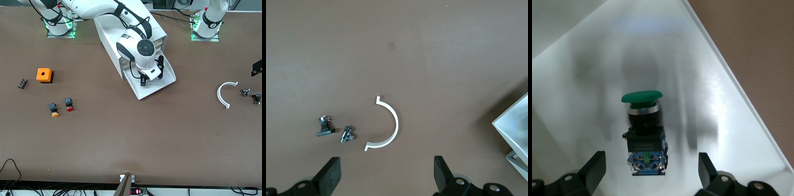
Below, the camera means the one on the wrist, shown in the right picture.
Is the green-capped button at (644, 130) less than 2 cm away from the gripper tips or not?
No.
